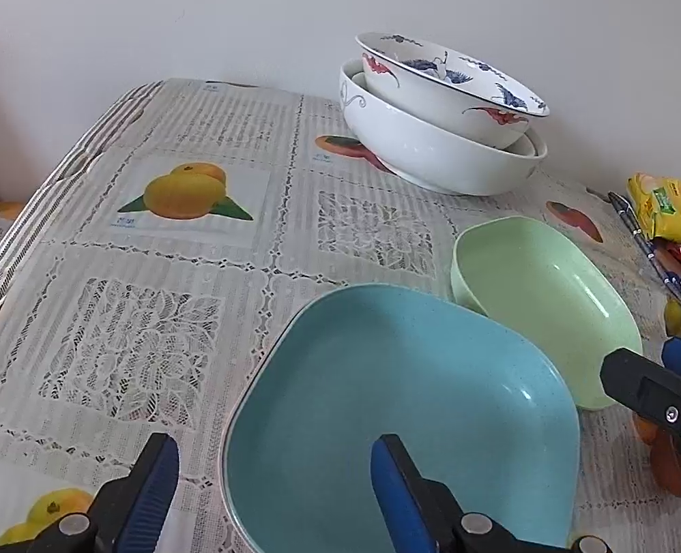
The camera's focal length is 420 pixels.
Operator: Compute the depth of the surface at (x=123, y=75) in camera coordinates. [centimeters] Round it. Reply in plain English.
Robot: The photo places the surface at (x=123, y=75) at a depth of 40 cm.
Operator: So how much further back is the surface at (x=408, y=30) than the surface at (x=184, y=163), then in centimeters? Round it. Reply in plain English.
Robot: Subtracting the depth of the surface at (x=184, y=163) from that of the surface at (x=408, y=30) gives 11 cm.
Operator: In terms of distance to the camera, which is greater: the blue plate at (x=463, y=419) or the surface at (x=176, y=262)? Reply in plain English.
Robot: Between the blue plate at (x=463, y=419) and the surface at (x=176, y=262), the one lying at greater depth is the surface at (x=176, y=262).
Operator: What's the distance to the surface at (x=596, y=118) from the camera position in centimeters? Round it. Reply in plain English.
Robot: The surface at (x=596, y=118) has a depth from the camera of 47 cm.
Operator: How far is the surface at (x=134, y=326) to the blue plate at (x=463, y=419) in centimeters? Round it. Reply in plain English.
Robot: The real-world distance between the surface at (x=134, y=326) and the blue plate at (x=463, y=419) is approximately 17 cm.
